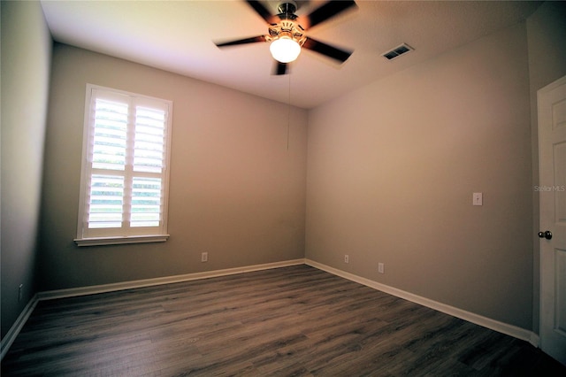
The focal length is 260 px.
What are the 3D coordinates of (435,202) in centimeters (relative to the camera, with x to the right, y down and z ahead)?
(175, 16, 297)

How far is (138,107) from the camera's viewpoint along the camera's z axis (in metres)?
3.36

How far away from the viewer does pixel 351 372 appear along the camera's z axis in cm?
176

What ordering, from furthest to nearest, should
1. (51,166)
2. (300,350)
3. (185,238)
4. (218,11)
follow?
(185,238) → (51,166) → (218,11) → (300,350)

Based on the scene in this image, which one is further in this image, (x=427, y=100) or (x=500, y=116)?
(x=427, y=100)

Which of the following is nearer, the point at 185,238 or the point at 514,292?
the point at 514,292

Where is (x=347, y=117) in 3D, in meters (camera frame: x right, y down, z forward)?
(1.04, -1.15, 4.18)

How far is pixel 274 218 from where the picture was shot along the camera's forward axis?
4.55 meters

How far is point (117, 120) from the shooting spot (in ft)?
10.5

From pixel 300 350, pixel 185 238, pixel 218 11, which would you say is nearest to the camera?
pixel 300 350

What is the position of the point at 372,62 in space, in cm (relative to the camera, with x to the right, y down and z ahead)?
(112, -157, 321)

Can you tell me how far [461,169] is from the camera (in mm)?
2758

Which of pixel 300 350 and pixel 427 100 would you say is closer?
pixel 300 350

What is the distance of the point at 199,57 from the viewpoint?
10.5 feet

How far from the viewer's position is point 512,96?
7.98 ft

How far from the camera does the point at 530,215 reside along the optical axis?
90.2 inches

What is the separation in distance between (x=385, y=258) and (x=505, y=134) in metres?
1.93

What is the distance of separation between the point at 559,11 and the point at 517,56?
1.35 feet

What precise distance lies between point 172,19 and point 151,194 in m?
2.06

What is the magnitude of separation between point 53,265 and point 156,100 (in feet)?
7.63

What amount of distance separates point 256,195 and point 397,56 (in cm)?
279

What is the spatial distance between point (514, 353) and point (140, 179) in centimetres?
414

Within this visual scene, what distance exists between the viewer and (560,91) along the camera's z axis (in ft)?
6.57
